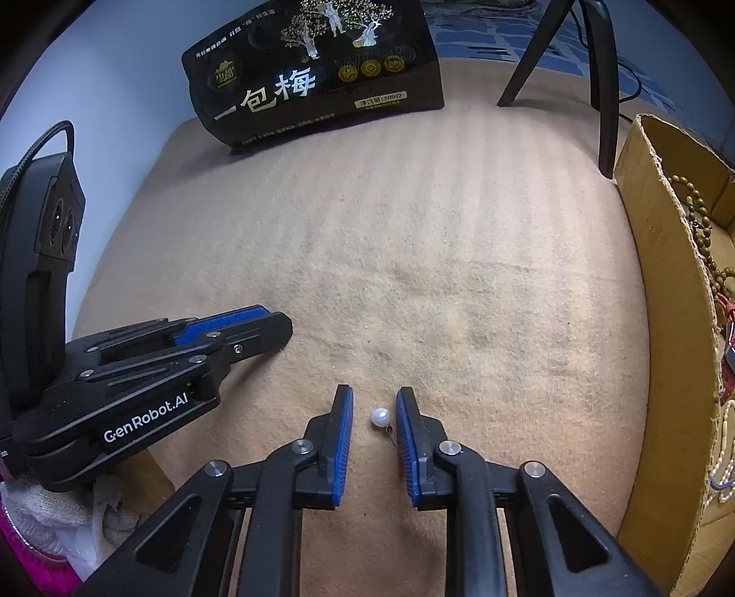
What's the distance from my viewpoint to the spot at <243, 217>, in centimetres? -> Depth: 20.7 centimetres.
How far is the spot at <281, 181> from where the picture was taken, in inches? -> Approximately 8.3 inches.
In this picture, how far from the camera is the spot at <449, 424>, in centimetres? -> 11.6 centimetres or so.
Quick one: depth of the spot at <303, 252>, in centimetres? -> Looks like 17.2 centimetres.
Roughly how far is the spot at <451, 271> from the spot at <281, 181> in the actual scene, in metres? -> Somewhere around 0.164 metres.
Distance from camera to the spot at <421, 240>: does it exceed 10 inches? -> no
